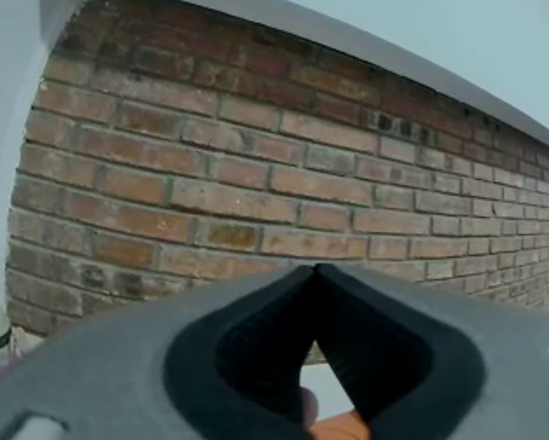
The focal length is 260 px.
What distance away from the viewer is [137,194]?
17.72 inches

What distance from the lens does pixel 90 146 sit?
417 millimetres

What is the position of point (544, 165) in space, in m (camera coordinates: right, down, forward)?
(1.180, -0.155, 0.784)

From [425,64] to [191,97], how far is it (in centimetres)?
48.4

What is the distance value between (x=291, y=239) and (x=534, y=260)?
1067mm

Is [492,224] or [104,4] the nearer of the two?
[104,4]

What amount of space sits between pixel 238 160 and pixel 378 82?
15.22 inches

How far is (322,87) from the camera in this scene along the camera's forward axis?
0.502 meters

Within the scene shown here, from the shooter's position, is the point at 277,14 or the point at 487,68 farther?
the point at 487,68

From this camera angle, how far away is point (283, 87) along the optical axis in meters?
0.483

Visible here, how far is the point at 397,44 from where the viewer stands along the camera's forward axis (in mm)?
376

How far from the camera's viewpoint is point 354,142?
53.6 cm

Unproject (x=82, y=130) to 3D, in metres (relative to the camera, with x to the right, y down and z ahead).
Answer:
(-0.351, -0.136, 0.409)

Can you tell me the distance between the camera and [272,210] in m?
0.513

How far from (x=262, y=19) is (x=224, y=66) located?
0.118m

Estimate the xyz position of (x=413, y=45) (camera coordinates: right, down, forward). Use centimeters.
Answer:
(26.8, -32.9, 38.4)

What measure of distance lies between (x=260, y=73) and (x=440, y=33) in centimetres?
41.7

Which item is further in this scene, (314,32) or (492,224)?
(492,224)

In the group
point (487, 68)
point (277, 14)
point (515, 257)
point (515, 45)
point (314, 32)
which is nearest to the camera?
point (277, 14)

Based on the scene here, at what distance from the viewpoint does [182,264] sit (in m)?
0.485

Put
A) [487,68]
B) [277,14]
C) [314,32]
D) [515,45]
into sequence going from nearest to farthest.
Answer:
[277,14]
[314,32]
[487,68]
[515,45]

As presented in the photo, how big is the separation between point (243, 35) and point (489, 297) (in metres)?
1.057

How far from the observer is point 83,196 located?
1.403 ft
